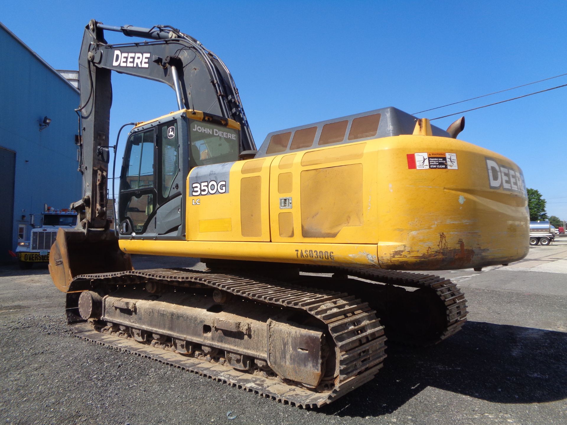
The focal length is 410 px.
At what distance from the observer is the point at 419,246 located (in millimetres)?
3193

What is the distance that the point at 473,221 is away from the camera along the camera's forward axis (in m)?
3.32

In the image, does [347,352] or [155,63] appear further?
[155,63]

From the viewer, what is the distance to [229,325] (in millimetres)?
4344

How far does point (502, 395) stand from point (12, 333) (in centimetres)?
634

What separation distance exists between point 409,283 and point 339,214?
2.00 meters

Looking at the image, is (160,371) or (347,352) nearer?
(347,352)

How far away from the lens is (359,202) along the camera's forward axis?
3.48m

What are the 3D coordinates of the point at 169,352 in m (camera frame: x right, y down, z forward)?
(-1.41, 1.73, 5.02)

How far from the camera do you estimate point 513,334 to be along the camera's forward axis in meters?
5.96

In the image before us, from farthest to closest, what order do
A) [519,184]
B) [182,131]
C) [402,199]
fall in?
[182,131], [519,184], [402,199]

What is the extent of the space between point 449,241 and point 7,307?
27.0 feet

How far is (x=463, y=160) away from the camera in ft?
11.1

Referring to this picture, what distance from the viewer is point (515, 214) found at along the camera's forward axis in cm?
372

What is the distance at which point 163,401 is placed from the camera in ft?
12.1

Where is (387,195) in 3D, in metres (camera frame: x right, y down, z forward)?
(0.84, -0.14, 3.31)

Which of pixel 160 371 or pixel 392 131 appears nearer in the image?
pixel 392 131

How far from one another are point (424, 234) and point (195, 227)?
2.66 meters

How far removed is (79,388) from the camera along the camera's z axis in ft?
13.0

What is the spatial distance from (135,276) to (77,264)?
1946mm

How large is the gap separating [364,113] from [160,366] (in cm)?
361

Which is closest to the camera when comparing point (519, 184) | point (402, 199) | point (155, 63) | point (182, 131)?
point (402, 199)

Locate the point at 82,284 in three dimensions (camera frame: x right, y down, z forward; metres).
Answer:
(-3.12, 1.12, 6.31)
